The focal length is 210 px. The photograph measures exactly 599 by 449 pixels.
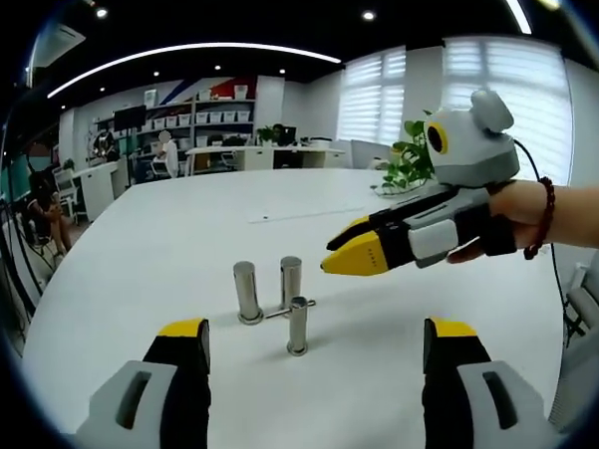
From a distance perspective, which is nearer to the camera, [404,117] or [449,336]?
[449,336]

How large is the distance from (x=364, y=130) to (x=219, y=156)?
304.3cm

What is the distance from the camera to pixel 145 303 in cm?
19.3

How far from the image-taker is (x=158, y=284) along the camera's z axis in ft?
0.75

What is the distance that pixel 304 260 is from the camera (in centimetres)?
31.3

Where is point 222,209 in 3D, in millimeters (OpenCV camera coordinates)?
(-187, -37, 490)

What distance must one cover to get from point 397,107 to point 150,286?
11.884 ft

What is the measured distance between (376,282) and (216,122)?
17.359ft

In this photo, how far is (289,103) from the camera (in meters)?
5.09

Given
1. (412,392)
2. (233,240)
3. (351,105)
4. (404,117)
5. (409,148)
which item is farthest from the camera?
(351,105)

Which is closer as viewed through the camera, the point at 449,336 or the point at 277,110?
the point at 449,336

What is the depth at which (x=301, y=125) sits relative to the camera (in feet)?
17.97

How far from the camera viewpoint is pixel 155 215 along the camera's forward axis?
43.5 centimetres

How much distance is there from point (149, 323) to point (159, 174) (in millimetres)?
4349

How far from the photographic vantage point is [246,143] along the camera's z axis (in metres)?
3.56

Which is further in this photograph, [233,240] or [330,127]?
[330,127]

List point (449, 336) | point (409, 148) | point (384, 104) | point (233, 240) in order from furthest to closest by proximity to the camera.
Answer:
1. point (384, 104)
2. point (409, 148)
3. point (233, 240)
4. point (449, 336)

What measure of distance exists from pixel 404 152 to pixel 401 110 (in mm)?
2772

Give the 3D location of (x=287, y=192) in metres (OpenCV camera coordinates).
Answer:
(-0.037, -0.099, 0.651)

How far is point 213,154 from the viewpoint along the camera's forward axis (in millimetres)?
4255

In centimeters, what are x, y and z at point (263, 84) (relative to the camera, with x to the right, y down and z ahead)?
(-99.0, -368.5, 460.6)

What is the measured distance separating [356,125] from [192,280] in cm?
420.8

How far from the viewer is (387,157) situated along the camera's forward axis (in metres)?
1.67
